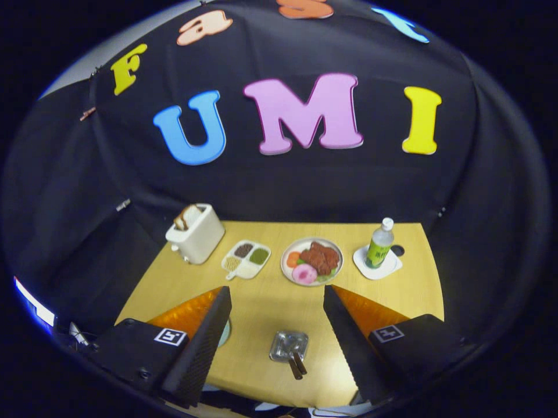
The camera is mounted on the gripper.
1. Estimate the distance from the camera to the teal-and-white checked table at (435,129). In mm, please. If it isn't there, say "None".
None
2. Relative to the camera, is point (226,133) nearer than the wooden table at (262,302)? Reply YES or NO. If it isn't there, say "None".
NO
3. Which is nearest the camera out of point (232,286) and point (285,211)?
Point (232,286), I think.
